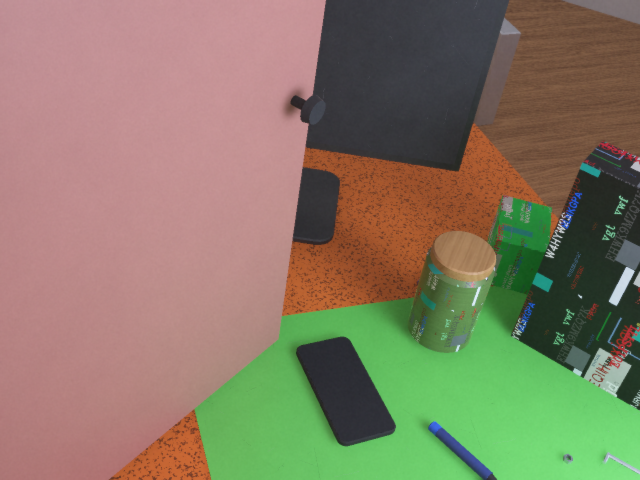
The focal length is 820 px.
Prompt: How far are the jar at column 451, row 291 and the box at column 519, row 242 from each other, in metres? Round it.
Response: 0.18

Prompt: For this image, determine the depth of the phone at column 345, row 391. [metres] Round it.
Response: 0.96

Prompt: Let me know the depth of the jar at column 451, row 291. [metres] Round it.
Response: 0.96

Prompt: what is distance of the box at column 519, row 242 to the camera
[metres] Round it.
Response: 1.09

Prompt: How far from the spot at pixel column 615, row 390 is the spot at pixel column 550, row 123, in metres? Round it.
Response: 1.96

Prompt: Which is further into the scene, the spot at pixel column 238, row 379 or the spot at pixel column 550, row 123?
Response: spot at pixel column 550, row 123

Prompt: Estimate how far the spot at pixel column 420, row 250 lies from the phone at column 345, row 391 in the physical scene. [metres] Round it.
Response: 0.30

